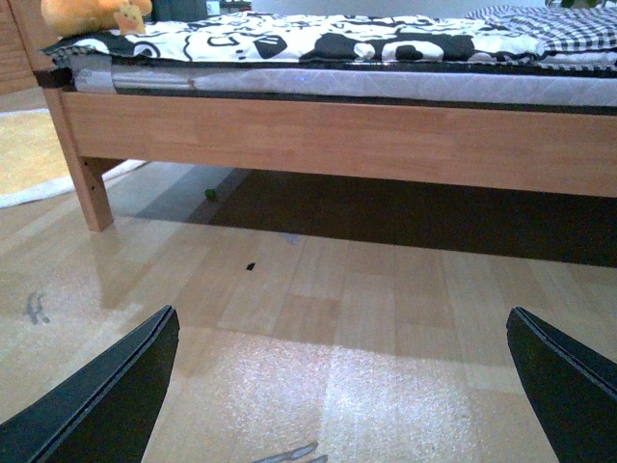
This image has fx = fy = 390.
Pick the farther one: the pale wood floor located at (366,319) or the surface at (139,371).
A) the surface at (139,371)
B) the pale wood floor located at (366,319)
B) the pale wood floor located at (366,319)
Please tell me the depth of the surface at (463,429) as seen from the camera.
A) 24.5 inches
B) 15.2 inches
C) 39.5 inches
D) 9.4 inches
A) 24.5 inches
What is the depth value of the surface at (581,352)?
A) 2.0 inches
B) 1.3 inches
C) 3.2 inches
D) 5.0 inches
C) 3.2 inches
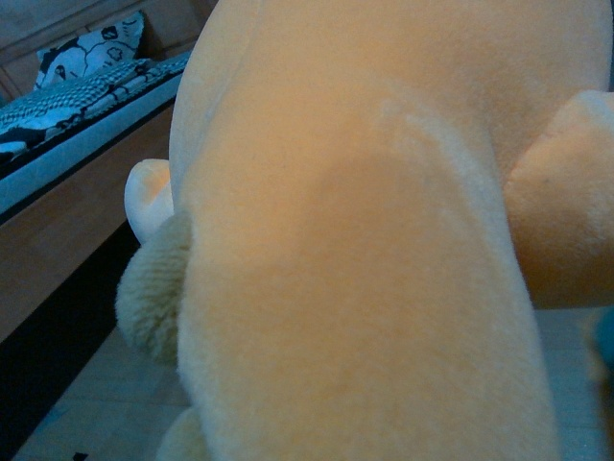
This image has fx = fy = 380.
Please tell me the depth of the surface at (412,35) as seen from the camera.
A) 1.5 inches
B) 5.2 inches
C) 2.8 inches
C) 2.8 inches
What is the depth value of the plush toy located at (365,250)?
A) 2.3 inches
B) 1.1 inches
C) 10.2 inches
D) 4.8 inches
A) 2.3 inches
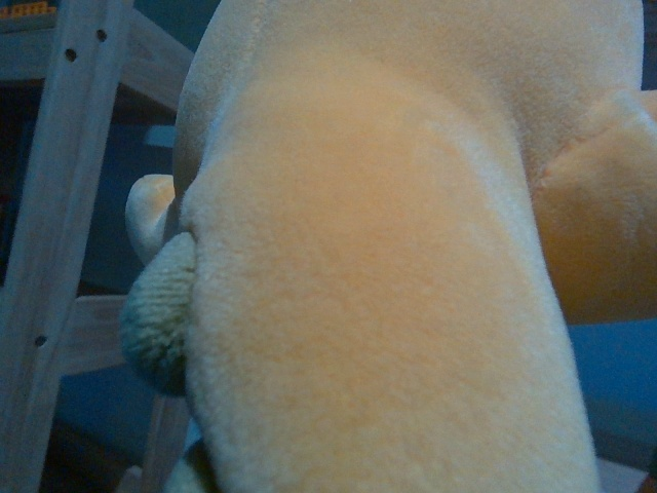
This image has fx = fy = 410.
Please tell me the depth of the surface at (523,423) as seen from the camera.
A) 2.5 inches
B) 4.4 inches
C) 1.4 inches
A) 2.5 inches
What is the depth value of the surface at (59,149)?
A) 5.0 inches
B) 8.8 inches
C) 15.6 inches
C) 15.6 inches
